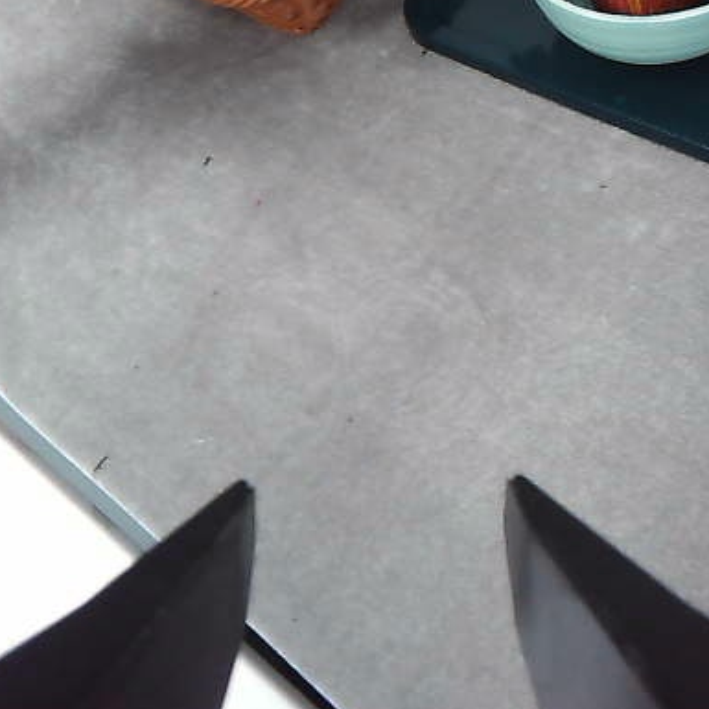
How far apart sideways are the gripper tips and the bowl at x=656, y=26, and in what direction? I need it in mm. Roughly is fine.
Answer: 102 mm right.
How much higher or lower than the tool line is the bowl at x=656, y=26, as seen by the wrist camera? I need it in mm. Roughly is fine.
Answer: 58 mm up.
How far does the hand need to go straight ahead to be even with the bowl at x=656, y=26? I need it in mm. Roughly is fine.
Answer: 216 mm.
